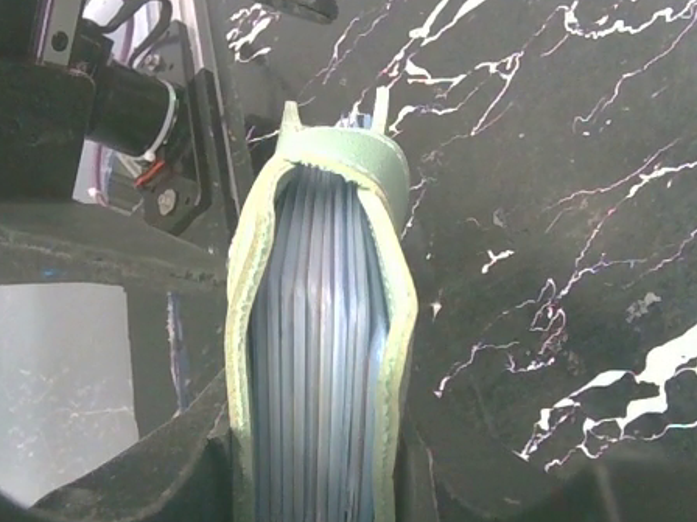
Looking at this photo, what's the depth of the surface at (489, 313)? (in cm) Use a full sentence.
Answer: Along the camera's viewing axis, the surface at (489, 313) is 27.9 cm out.
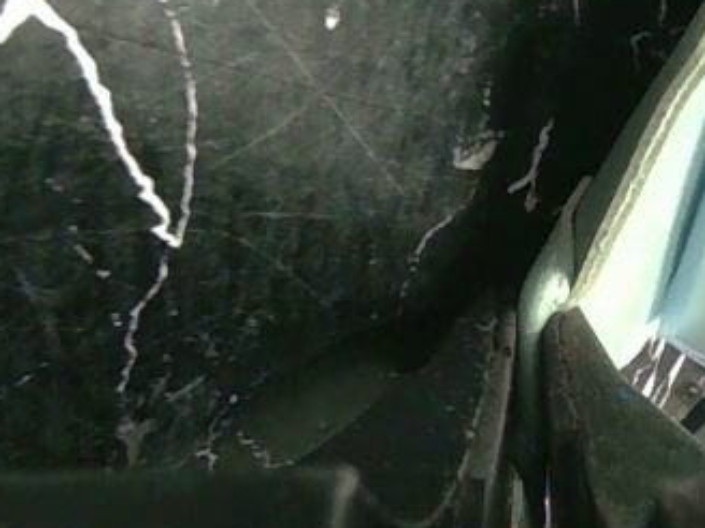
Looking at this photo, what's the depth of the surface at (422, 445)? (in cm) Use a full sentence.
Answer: Along the camera's viewing axis, the surface at (422, 445) is 8.6 cm out.
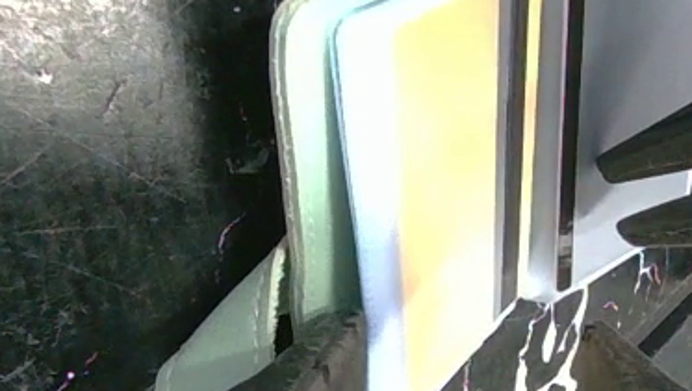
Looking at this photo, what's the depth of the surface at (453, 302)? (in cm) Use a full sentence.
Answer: Along the camera's viewing axis, the surface at (453, 302) is 17.3 cm out.
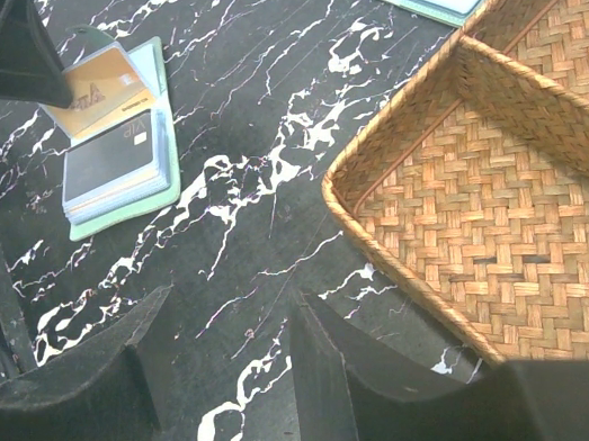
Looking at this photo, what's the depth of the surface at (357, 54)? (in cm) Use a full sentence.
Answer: Along the camera's viewing axis, the surface at (357, 54) is 33.7 cm out.
